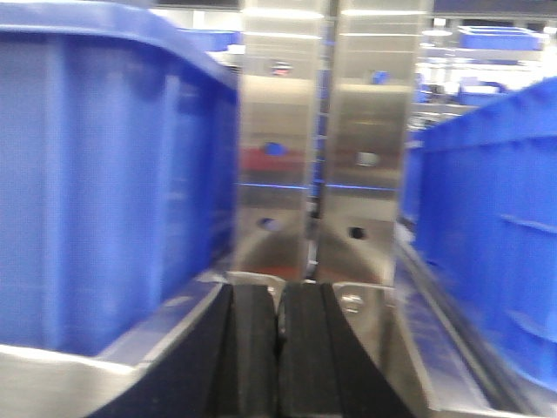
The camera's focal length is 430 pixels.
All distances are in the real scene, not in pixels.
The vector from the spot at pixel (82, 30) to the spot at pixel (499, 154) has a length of eleven inches.
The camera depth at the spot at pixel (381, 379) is three inches.
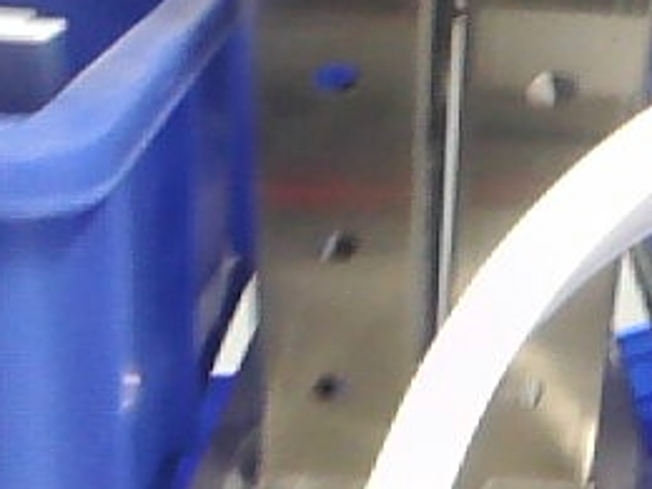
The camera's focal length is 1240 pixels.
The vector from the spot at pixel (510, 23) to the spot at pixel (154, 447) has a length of six inches.
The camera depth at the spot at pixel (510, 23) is twelve inches.
